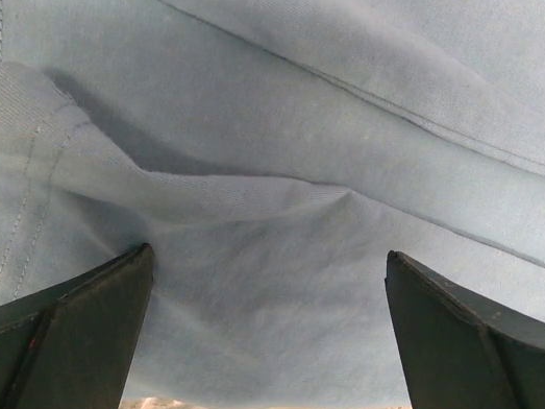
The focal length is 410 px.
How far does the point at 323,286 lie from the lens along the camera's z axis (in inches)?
7.25

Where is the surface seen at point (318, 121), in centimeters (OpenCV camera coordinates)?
(1.8, -3.2, 15.6)

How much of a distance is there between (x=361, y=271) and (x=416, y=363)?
0.08 meters

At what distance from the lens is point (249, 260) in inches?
6.58

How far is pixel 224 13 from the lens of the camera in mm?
132

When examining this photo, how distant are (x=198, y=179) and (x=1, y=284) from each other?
79mm

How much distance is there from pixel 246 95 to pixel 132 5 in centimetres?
4.4

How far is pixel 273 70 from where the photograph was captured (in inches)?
5.68

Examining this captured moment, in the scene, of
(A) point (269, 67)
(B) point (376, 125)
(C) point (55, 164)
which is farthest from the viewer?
(B) point (376, 125)

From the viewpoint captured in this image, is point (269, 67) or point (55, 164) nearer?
point (55, 164)

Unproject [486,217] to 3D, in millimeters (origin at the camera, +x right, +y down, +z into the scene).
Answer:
(106, 6, 198)

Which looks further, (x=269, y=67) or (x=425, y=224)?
(x=425, y=224)

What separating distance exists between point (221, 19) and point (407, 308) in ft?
0.35

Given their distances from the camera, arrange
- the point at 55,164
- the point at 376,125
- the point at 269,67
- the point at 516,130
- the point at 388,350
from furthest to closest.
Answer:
the point at 388,350, the point at 516,130, the point at 376,125, the point at 269,67, the point at 55,164

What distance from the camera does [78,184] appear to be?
0.403 ft

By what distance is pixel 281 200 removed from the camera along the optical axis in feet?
0.52

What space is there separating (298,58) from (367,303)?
0.385 feet

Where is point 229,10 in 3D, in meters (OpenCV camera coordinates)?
(-0.014, -0.063, 0.133)

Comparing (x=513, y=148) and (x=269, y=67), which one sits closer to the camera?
(x=269, y=67)

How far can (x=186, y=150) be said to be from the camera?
145mm

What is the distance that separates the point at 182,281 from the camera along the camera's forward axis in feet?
0.52

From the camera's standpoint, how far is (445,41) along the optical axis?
159mm

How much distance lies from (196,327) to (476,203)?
5.58 inches
